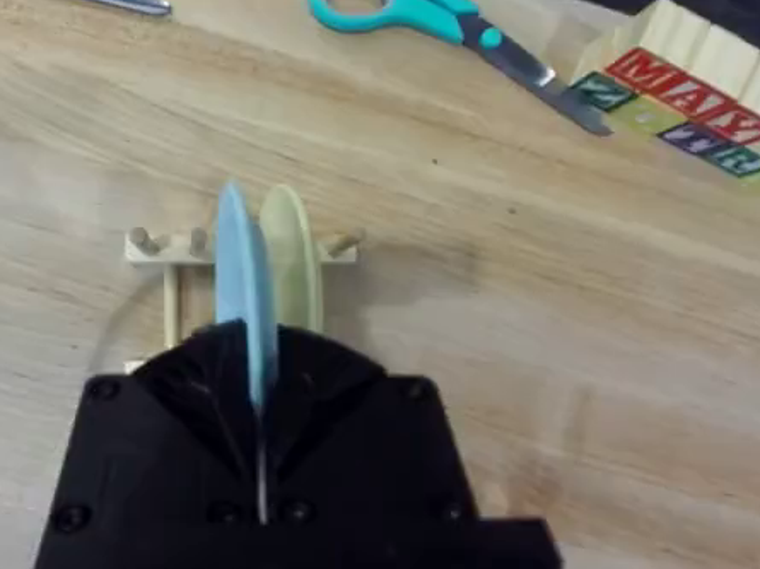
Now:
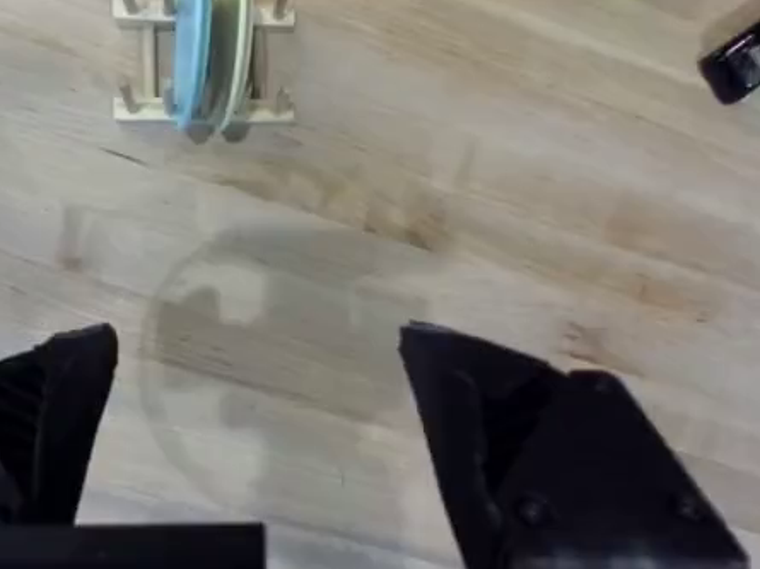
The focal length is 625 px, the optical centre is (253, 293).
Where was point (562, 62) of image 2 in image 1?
[691, 284]
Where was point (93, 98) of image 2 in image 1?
[100, 356]
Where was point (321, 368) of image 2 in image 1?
out of view
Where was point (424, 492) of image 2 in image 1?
out of view
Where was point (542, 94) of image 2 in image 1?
[668, 326]
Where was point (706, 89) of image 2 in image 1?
out of view
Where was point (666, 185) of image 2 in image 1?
out of view
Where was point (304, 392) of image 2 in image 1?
out of view
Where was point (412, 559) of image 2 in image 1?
out of view
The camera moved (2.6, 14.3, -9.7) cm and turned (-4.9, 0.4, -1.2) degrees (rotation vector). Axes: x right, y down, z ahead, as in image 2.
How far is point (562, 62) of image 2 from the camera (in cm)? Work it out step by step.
In image 1: (691, 284)
Lens distortion: small
Without the rotation = (691, 284) rotated by (4.9, -0.4, 1.2) degrees = (687, 240)
Parallax in y = 240 − 62 = 178 px
Pixels from centre = 240 − 293 = -53 px
Depth = (focal length × move down − pixels from centre × move ahead) ÷ parallax = (625 × 14.3 − (-53) × (-9.7)) ÷ 178 = (8937.5 − 514.1) ÷ 178 = 8423.4 ÷ 178 = 47.3 cm
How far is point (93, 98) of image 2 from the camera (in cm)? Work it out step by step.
In image 1: (100, 356)
Lens distortion: small
Without the rotation = (100, 356) rotated by (4.9, -0.4, 1.2) degrees = (95, 299)
Parallax in y = 299 − 98 = 201 px
Pixels from centre = 299 − 293 = 6 px
Depth = (focal length × move down − pixels from centre × move ahead) ÷ parallax = (625 × 14.3 − 6 × (-9.7)) ÷ 201 = (8937.5 − (-58.2)) ÷ 201 = 8995.7 ÷ 201 = 44.8 cm
